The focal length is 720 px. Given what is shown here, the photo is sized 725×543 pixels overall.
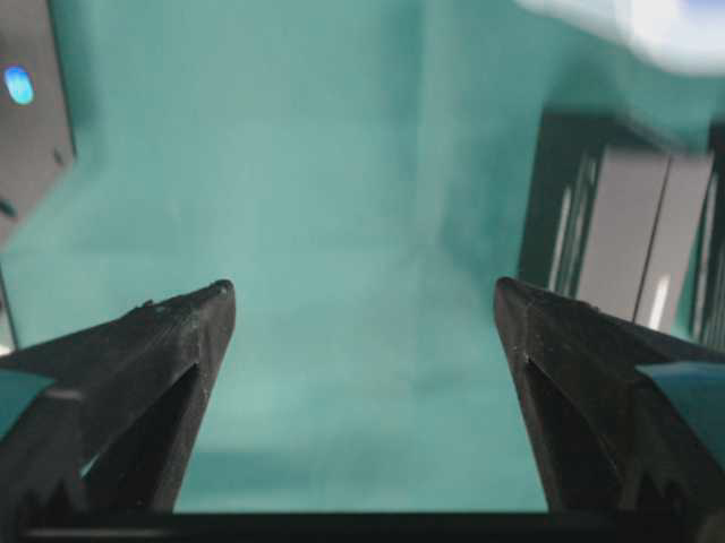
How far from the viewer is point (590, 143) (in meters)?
0.41

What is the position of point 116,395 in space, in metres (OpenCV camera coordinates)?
(-0.033, 0.018, 0.102)

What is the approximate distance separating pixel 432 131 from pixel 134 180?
161 millimetres

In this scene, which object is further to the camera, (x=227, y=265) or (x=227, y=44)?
(x=227, y=265)

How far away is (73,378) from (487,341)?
37.7 cm

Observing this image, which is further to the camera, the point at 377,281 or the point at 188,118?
the point at 377,281

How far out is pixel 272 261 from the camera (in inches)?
16.27

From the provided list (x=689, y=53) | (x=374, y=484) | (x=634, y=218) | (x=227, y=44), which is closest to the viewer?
(x=689, y=53)

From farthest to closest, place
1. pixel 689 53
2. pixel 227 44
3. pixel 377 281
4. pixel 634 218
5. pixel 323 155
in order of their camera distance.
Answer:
pixel 377 281 → pixel 323 155 → pixel 227 44 → pixel 634 218 → pixel 689 53

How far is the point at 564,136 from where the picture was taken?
399 millimetres

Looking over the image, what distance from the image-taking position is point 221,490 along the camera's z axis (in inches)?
19.14

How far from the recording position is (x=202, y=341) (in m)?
0.14

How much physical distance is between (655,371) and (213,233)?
0.33 m

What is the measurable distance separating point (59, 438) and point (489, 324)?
0.09 m

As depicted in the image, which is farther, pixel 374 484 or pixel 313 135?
pixel 374 484

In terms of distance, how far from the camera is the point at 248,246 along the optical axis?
407 millimetres

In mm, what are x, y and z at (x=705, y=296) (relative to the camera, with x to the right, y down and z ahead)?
(217, 19, 439)

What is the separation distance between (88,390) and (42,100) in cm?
29.6

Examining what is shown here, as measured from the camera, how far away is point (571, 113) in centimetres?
39.4

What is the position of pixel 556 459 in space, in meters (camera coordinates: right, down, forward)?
(0.037, 0.035, 0.128)

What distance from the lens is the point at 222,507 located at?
49.2cm

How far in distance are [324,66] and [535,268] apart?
0.562ft

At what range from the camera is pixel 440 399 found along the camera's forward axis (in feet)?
1.54
